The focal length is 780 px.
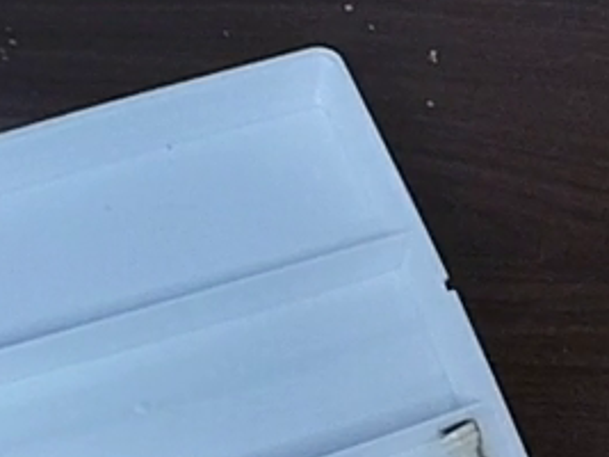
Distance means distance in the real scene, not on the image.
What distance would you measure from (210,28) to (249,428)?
23.3 cm

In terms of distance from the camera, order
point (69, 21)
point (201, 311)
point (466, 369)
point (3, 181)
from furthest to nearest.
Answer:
point (69, 21), point (3, 181), point (201, 311), point (466, 369)

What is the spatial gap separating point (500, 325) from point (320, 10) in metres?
0.213

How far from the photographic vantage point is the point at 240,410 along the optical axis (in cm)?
31.9

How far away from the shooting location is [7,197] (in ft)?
1.199

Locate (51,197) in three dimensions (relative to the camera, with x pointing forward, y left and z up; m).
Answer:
(0.367, 0.124, 0.016)

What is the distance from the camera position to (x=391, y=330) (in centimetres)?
34.0

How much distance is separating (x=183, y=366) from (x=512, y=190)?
18.6 centimetres

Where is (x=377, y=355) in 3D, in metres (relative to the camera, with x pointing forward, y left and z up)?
(0.334, -0.032, -0.055)

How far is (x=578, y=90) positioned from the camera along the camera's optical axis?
1.389 ft

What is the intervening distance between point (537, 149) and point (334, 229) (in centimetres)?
12.4

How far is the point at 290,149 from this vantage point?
383 millimetres

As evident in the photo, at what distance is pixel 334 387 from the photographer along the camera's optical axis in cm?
32.6

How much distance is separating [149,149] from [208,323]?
0.328 ft

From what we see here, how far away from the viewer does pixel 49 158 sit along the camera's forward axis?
0.363 metres

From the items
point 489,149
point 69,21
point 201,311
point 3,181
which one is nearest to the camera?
point 201,311

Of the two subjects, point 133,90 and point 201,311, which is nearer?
point 201,311

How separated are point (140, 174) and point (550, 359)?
21.5cm

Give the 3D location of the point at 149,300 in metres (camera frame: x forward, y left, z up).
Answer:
(0.343, 0.070, -0.032)

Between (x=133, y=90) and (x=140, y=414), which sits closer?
(x=140, y=414)

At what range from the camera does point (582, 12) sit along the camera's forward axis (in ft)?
1.501

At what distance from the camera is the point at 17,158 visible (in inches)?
13.94
